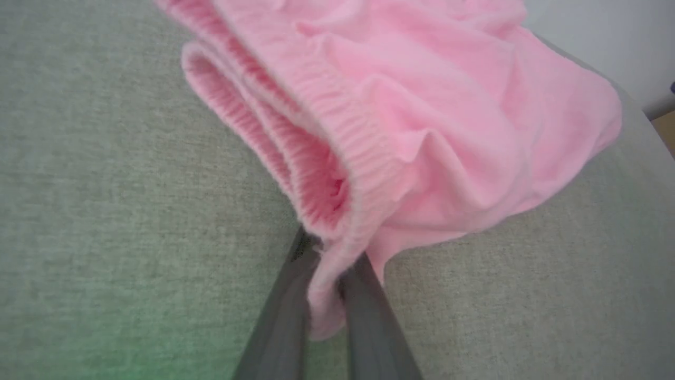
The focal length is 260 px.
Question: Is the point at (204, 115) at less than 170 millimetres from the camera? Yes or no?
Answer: Yes

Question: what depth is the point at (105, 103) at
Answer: About 86 millimetres

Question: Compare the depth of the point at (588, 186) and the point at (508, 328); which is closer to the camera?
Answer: The point at (508, 328)

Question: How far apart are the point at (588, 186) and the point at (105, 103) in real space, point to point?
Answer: About 274 millimetres

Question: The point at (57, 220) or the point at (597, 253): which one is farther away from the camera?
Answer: The point at (597, 253)

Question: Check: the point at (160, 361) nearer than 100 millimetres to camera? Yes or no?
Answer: Yes

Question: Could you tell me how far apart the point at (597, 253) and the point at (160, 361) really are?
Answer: About 229 millimetres

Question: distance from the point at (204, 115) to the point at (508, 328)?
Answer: About 156 millimetres

